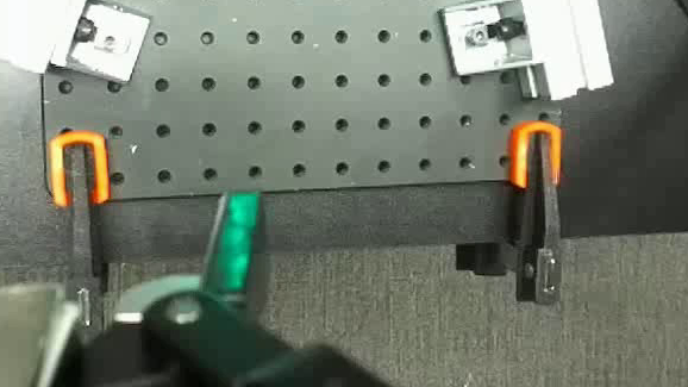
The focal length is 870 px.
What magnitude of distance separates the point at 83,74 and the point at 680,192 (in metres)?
0.401

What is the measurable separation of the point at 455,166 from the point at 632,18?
0.518ft

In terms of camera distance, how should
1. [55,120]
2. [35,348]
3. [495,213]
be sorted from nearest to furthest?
[35,348]
[55,120]
[495,213]

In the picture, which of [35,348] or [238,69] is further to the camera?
[238,69]

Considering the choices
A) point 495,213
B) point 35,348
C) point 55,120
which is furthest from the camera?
point 495,213

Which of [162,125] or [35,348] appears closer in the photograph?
[35,348]

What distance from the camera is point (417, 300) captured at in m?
1.351

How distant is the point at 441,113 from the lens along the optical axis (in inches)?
21.02

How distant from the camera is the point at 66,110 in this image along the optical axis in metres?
0.477

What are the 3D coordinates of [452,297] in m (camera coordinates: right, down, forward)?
(0.169, 0.159, 1.363)

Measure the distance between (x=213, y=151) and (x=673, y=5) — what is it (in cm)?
32.0

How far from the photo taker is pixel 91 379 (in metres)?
0.111

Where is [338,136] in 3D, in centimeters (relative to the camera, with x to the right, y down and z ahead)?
(-0.3, -3.4, 52.0)

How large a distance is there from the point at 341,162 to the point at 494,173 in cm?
10.1

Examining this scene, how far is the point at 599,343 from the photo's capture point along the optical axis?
143.8 centimetres

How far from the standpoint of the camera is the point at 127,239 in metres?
0.505

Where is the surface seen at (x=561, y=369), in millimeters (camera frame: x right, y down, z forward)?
(349, 282, 1425)

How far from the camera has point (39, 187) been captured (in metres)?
0.486

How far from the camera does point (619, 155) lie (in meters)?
0.586

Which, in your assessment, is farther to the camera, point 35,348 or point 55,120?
point 55,120

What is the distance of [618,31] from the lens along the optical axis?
566 mm

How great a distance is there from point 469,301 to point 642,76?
0.829 metres

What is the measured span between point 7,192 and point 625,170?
15.36 inches
